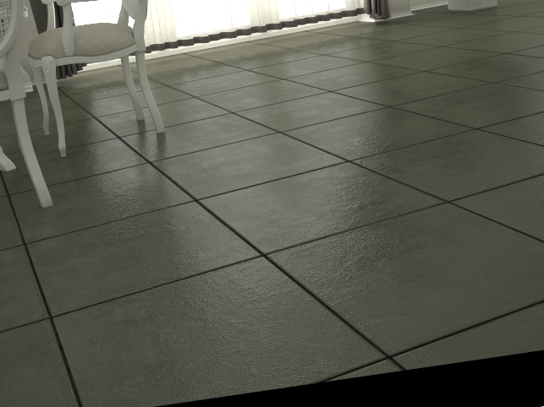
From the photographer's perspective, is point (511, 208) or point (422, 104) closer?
point (511, 208)

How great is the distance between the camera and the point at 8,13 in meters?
2.49

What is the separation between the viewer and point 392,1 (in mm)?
6894

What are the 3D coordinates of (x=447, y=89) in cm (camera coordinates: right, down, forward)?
(89, -58, 379)

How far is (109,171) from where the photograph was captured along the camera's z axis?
3.09 metres

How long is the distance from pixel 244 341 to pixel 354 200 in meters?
0.87

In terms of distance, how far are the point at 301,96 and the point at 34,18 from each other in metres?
2.57

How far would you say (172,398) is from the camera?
1.51m

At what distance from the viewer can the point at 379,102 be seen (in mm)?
3691

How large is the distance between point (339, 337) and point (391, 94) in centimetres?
236

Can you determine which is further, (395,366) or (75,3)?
(75,3)

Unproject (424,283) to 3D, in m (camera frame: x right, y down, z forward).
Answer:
(0.36, 0.18, 1.85)

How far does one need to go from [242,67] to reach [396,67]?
1.22 metres

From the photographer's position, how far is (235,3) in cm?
625

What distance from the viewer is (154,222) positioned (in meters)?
2.45

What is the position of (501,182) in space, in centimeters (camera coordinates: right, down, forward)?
(72, -7, 242)

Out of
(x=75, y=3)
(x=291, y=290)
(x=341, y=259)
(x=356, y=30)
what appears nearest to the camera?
(x=291, y=290)

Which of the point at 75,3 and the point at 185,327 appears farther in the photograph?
the point at 75,3

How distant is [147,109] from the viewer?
4251 mm

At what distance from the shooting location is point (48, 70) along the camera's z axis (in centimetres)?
328

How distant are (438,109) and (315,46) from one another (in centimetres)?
259

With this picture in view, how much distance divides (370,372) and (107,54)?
91.7 inches

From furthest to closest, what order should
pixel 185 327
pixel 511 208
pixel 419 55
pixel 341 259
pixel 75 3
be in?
pixel 75 3, pixel 419 55, pixel 511 208, pixel 341 259, pixel 185 327
